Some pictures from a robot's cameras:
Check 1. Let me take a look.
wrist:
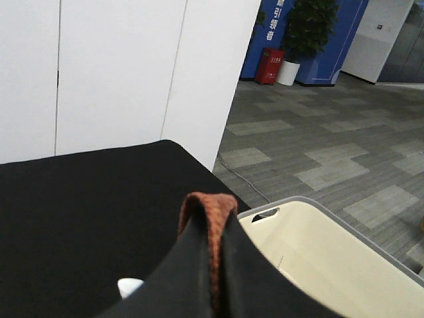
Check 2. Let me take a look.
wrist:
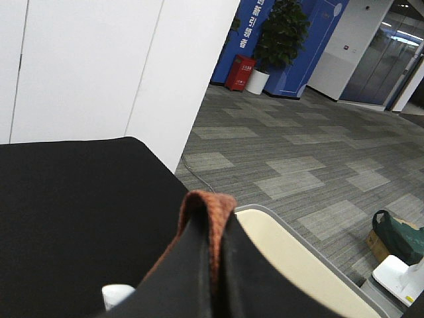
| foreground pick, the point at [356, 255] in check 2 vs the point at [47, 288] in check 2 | The point at [47, 288] in check 2 |
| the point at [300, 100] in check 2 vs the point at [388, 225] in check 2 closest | The point at [388, 225] in check 2 |
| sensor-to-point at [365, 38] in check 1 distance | 6.90m |
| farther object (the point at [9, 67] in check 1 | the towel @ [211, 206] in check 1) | The point at [9, 67] in check 1 |
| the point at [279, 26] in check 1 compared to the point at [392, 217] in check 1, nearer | The point at [392, 217] in check 1 |
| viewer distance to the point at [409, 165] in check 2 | 5.23m |
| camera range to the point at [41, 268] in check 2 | 0.66m |
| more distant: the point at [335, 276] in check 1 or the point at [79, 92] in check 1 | The point at [79, 92] in check 1 |
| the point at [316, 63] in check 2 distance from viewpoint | 6.35m |
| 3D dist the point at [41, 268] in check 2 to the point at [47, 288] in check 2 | 0.05m |
